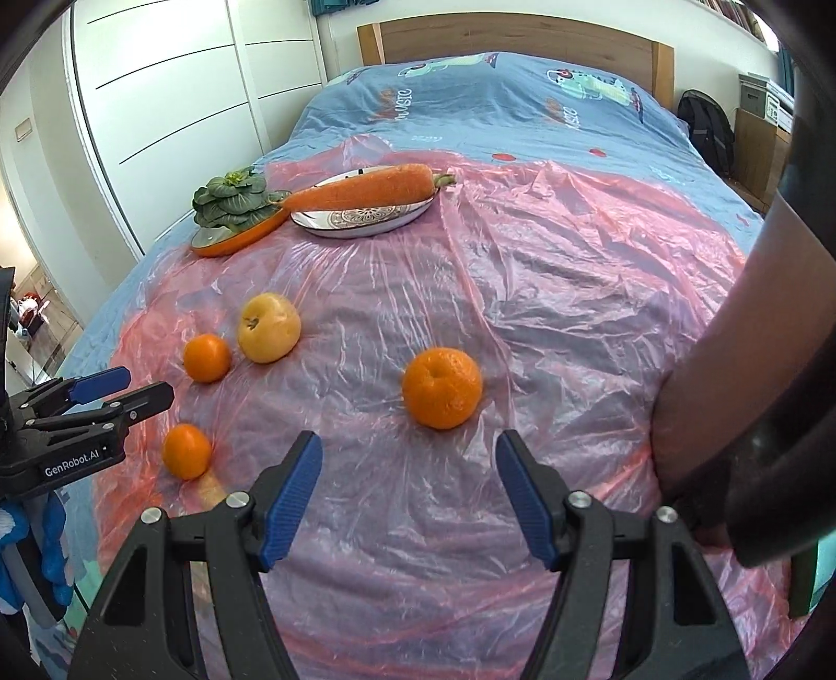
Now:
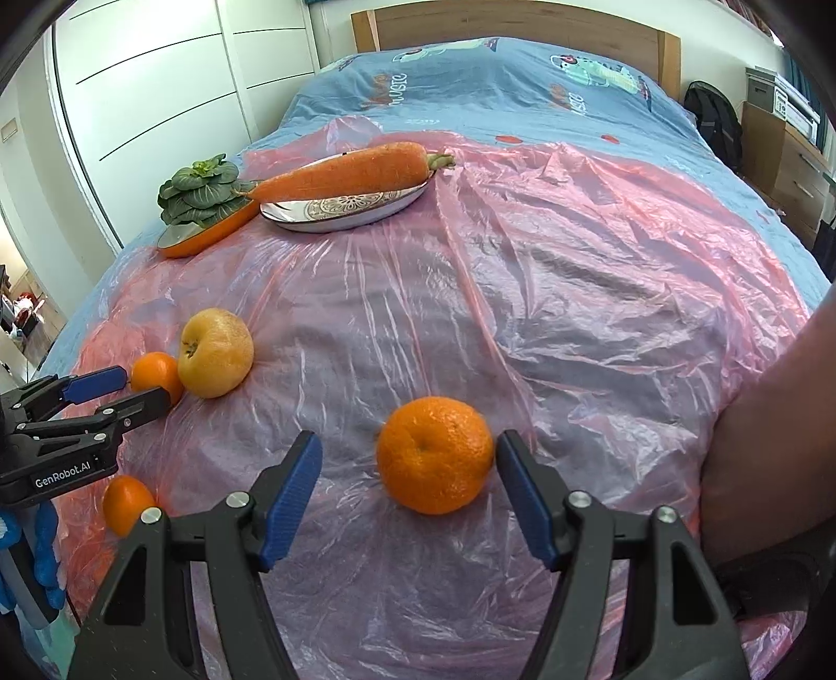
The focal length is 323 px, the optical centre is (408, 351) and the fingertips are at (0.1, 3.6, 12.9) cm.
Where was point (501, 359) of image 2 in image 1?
[488, 327]
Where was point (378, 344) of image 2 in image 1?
[399, 319]
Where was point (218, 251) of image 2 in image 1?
[255, 252]
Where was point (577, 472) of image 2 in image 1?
[543, 402]
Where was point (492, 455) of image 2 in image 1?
[481, 384]
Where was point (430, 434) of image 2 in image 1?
[439, 366]
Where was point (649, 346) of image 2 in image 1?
[600, 319]
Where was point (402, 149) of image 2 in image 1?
[412, 170]
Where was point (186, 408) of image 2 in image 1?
[241, 372]
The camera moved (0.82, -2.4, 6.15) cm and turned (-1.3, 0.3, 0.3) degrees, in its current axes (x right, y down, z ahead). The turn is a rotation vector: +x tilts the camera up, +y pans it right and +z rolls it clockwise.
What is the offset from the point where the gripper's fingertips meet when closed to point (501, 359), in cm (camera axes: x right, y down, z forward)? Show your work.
Same point in image 1: (488, 327)
Lens distortion: small
Without the rotation = (488, 327) rotated by (1.3, -0.3, -0.3) degrees = (486, 319)
Parallax in y = 319 - 359 = -40 px
Pixels from centre = 319 - 351 = -32 px
Depth = (focal length * move down - pixels from centre * move ahead) / parallax = (323 * (-2.4) - (-32) * 6.15) / (-40) = (-775.2 - (-196.8)) / (-40) = -578.4 / (-40) = 14.5 cm
Right of the camera ~ 4.3 cm
Down from the camera ~ 0.3 cm
From the fingertips = (right, down, depth) - fingertips = (4.3, 0.3, 14.5) - (0.1, 3.6, 12.9) = (4.2, -3.3, 1.6) cm
Is that point where the fingertips would close? no
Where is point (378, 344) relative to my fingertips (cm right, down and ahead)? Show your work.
Same point in image 1: (399, 319)
Lens distortion: small
Without the rotation = (399, 319) rotated by (1.3, -0.3, -0.3) degrees = (397, 312)
Parallax in y = 312 - 344 = -32 px
Pixels from centre = 312 - 351 = -39 px
Depth = (focal length * move down - pixels from centre * move ahead) / parallax = (323 * (-2.4) - (-39) * 6.15) / (-32) = (-775.2 - (-239.85)) / (-32) = -535.35 / (-32) = 16.7 cm
Right of the camera = (x - centre x) * depth / focal length = (378 - 408) * 16.7 / 323 = -1.6 cm
Down from the camera = (y - centre y) * depth / focal length = (344 - 351) * 16.7 / 323 = -0.4 cm
From the fingertips = (right, down, depth) - fingertips = (-1.6, -0.4, 16.7) - (0.1, 3.6, 12.9) = (-1.7, -4.0, 3.8) cm
Is that point where the fingertips would close? no
